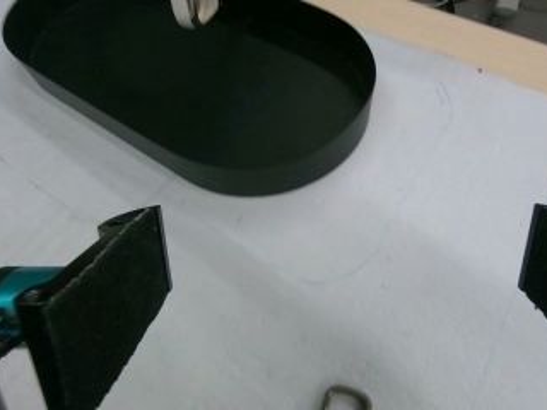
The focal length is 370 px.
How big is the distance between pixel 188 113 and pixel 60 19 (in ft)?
0.552

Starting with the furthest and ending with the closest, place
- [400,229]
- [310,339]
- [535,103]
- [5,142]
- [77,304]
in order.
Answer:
[5,142]
[535,103]
[400,229]
[310,339]
[77,304]

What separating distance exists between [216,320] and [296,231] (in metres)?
0.063

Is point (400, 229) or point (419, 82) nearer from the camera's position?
point (400, 229)

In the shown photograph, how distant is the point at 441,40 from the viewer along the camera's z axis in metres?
0.304

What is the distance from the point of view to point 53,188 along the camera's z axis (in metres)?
0.244

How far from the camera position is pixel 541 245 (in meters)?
0.079

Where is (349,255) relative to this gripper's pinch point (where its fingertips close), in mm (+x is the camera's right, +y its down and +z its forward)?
(23, 19, 87)

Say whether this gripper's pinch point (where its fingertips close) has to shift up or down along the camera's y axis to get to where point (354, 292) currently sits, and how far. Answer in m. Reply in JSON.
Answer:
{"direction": "down", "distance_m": 0.037}

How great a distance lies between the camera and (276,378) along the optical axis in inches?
6.81

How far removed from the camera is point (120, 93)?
0.919ft

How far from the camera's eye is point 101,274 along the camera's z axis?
6.9cm

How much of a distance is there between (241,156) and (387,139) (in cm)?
9.4

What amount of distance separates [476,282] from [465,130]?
10.3cm

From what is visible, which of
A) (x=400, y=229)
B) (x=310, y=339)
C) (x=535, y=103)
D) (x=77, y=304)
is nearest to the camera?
(x=77, y=304)

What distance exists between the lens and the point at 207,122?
25.7 cm

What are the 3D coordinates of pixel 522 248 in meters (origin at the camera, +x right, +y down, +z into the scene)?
(0.134, 0.024, 0.189)

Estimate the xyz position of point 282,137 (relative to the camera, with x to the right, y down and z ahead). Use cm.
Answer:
(0.7, -4.4, 24.3)

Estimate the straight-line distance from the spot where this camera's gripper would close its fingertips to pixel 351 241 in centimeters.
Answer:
9.5

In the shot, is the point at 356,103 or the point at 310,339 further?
the point at 356,103

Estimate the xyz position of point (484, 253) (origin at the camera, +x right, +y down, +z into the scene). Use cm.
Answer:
(11.3, 2.6, 19.0)

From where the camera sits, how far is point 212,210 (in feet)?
0.729

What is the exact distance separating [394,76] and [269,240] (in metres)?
0.154

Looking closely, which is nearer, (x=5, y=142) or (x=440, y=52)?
(x=5, y=142)

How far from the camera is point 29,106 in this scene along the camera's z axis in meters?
0.283

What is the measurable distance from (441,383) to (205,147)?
0.618ft

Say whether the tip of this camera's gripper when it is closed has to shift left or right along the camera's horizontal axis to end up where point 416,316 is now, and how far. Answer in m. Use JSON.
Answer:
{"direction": "right", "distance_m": 0.053}
